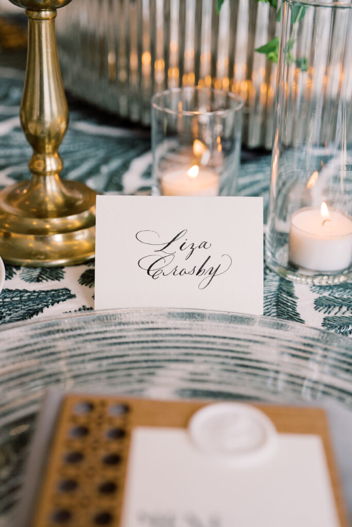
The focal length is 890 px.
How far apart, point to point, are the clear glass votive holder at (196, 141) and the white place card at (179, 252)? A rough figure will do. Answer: Looks like 13 centimetres.
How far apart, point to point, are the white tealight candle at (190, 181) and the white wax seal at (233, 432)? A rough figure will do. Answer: Looks like 24 centimetres.
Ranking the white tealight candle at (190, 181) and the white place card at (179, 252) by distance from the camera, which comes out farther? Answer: I think the white tealight candle.
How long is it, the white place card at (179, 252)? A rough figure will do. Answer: Around 8 centimetres long.
